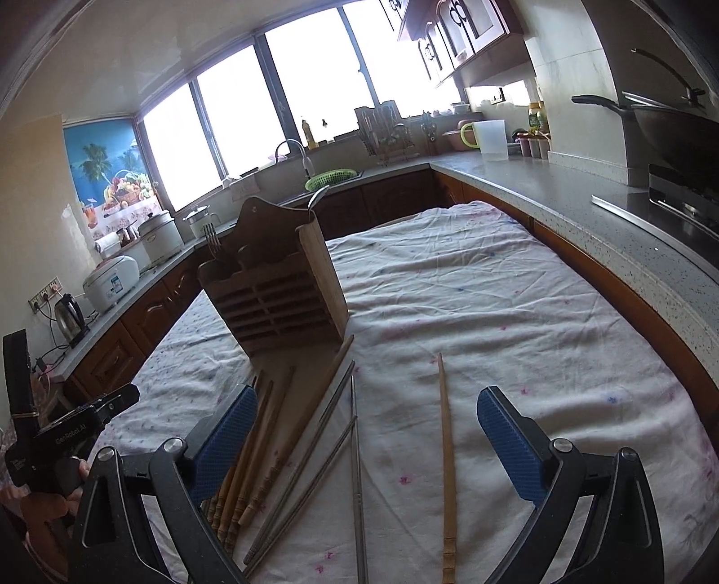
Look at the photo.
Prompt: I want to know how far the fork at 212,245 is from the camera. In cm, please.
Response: 32.0

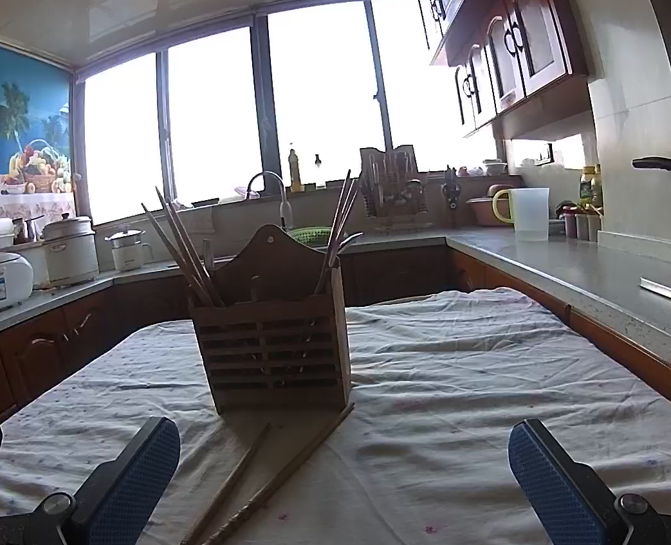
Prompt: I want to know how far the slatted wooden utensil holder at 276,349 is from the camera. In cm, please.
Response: 37.3

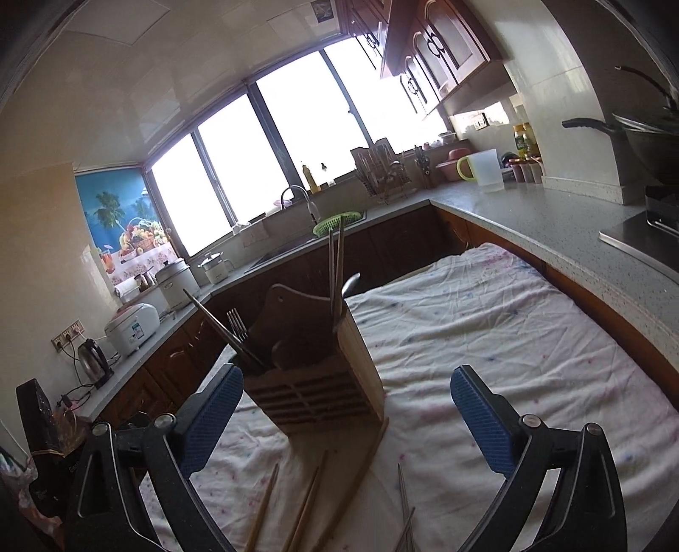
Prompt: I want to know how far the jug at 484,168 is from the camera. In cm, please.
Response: 81.5

